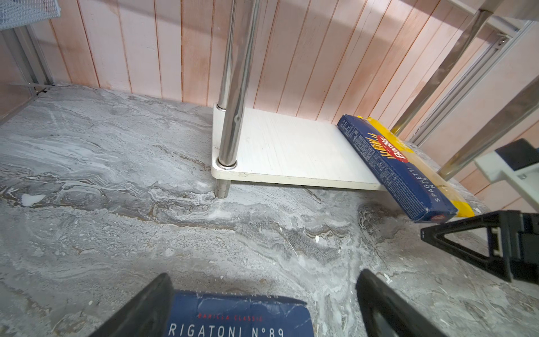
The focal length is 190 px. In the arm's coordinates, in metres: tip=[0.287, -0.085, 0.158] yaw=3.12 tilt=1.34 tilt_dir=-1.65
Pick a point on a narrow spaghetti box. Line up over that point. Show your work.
Narrow spaghetti box: at (424, 202)
Where the gripper would land: (236, 328)
Gap right in the image ≈ 0.262 m
Gap up in the image ≈ 0.149 m
Image right, in the arm's axes = (cos(yaw), sin(yaw)) = (cos(3.12), sin(3.12)) = (-1.000, 0.022)
Image up, in the arm's axes = (-sin(yaw), cos(yaw)) = (-0.022, -1.000)
Move = gap right * image right + gap up * image up = 0.262 * (-1.000, 0.022) + 0.149 * (-0.022, -1.000) = (-0.265, -0.143) m
Target = tip + move = (0.287, -0.085) + (-0.265, -0.143) = (0.022, -0.228) m
Distance to move = sqrt((-0.265)^2 + (-0.143)^2) = 0.301 m
Already lined up (within 0.02 m)? 0.301 >= 0.02, so no
